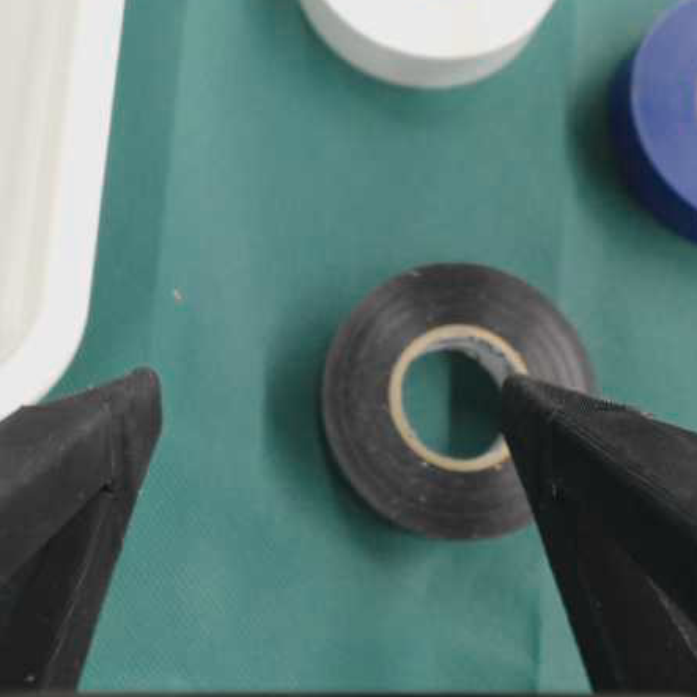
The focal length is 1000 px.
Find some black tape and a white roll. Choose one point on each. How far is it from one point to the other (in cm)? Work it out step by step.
Black tape: at (474, 310), depth ≈ 25.6 cm
White roll: at (411, 35), depth ≈ 27.0 cm
Gap in the image plane ≈ 7.6 cm
Depth gap = 27.0 − 25.6 = 1.4 cm
Straight-line distance = √(gap in the image plane² + depth gap²) = √(7.6² + 1.4²) = 7.7 cm
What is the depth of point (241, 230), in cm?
27.0
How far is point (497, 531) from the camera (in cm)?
24.5
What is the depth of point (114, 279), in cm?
26.3
